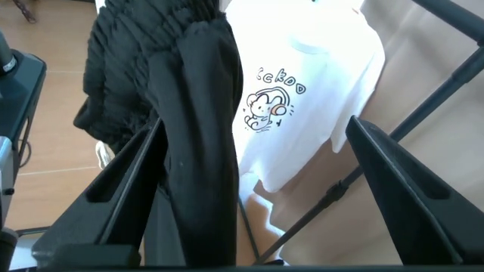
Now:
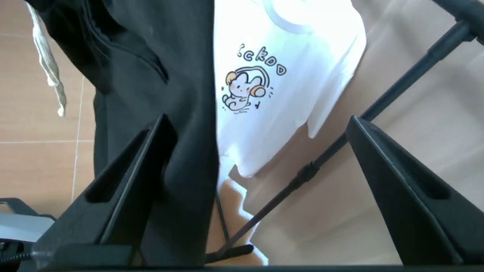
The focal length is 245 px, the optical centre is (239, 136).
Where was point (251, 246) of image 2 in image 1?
[281, 261]
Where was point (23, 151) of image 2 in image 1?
[61, 179]
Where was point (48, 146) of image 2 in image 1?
[83, 172]
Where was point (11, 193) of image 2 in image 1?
[53, 219]
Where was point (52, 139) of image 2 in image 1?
[85, 165]
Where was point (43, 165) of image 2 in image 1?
[79, 190]
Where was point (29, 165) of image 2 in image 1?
[67, 191]
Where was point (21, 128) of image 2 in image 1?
[58, 157]
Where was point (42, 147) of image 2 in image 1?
[77, 174]
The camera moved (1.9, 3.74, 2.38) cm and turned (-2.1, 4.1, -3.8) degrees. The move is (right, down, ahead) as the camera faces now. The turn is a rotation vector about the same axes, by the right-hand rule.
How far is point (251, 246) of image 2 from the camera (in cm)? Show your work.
Match in image 1: (281, 261)
Lens distortion: small
Without the rotation = (281, 261) rotated by (2.1, -4.1, 3.8) degrees = (255, 251)
Parallax in y = 251 - 246 = 5 px, too small to triangulate
Estimated depth ≈ 126.1 cm
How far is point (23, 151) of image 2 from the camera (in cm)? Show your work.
Match in image 1: (61, 179)
Lens distortion: small
Without the rotation = (61, 179) rotated by (2.1, -4.1, 3.8) degrees = (31, 159)
Parallax in x = 31 - 23 = 8 px, too small to triangulate
Estimated depth ≈ 109.6 cm
